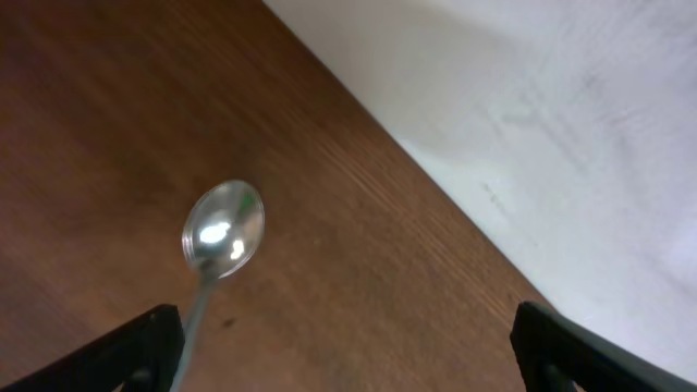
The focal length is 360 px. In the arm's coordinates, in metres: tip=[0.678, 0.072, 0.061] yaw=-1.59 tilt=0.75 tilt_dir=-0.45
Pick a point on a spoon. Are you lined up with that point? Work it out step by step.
Spoon: at (223, 228)
Where the gripper would land if lowered straight down: (294, 303)
Offset right in the image ≈ -0.032 m
Offset up in the image ≈ 0.030 m
Image right, in the arm's axes = (cos(yaw), sin(yaw)) = (cos(-1.59), sin(-1.59)) = (-0.019, -1.000)
Image up, in the arm's axes = (-sin(yaw), cos(yaw)) = (1.000, -0.019)
Move = offset right × image right + offset up × image up = -0.032 × (-0.019, -1.000) + 0.030 × (1.000, -0.019) = (0.031, 0.031) m
Target = tip + move = (0.678, 0.072) + (0.031, 0.031) = (0.709, 0.103) m
Length of the move = √(0.031² + 0.031²) = 0.044 m
Lined up (within 0.02 m)? 0.044 ≥ 0.02, so no
